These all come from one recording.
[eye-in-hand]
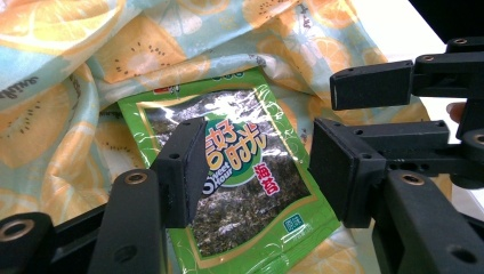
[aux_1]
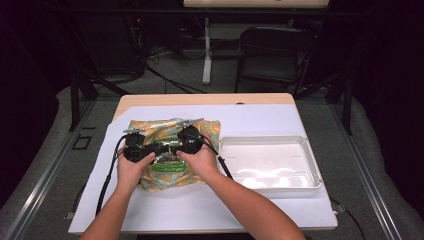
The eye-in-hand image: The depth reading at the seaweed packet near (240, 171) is fifteen centimetres.
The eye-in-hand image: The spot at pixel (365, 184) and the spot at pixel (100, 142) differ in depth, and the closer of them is the spot at pixel (365, 184).
